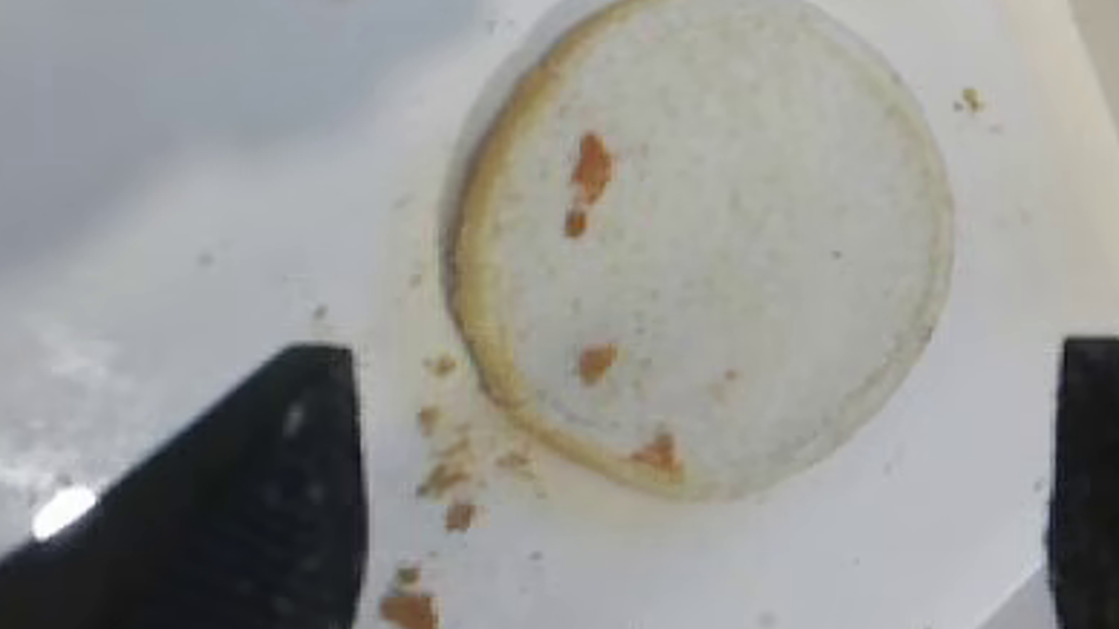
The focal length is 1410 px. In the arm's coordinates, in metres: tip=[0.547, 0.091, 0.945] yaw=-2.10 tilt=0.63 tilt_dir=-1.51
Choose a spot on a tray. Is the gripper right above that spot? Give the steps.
Tray: pixel (136, 67)
Spot straight below the gripper: (325, 277)
Error right in the picture ≈ -0.026 m
Error up in the picture ≈ 0.032 m
Picture right, in the arm's axes = (cos(yaw), sin(yaw)) = (cos(-2.10), sin(-2.10)) = (-0.505, -0.863)
Picture up, in the arm's axes = (-sin(yaw), cos(yaw)) = (0.863, -0.505)
Move = error right × picture right + error up × picture up = -0.026 × (-0.505, -0.863) + 0.032 × (0.863, -0.505) = (0.041, 0.006) m
Target = tip + move = (0.547, 0.091) + (0.041, 0.006) = (0.588, 0.097) m
Distance to move = √(0.041² + 0.006²) = 0.041 m
Lined up (within 0.02 m)? 0.041 ≥ 0.02, so no
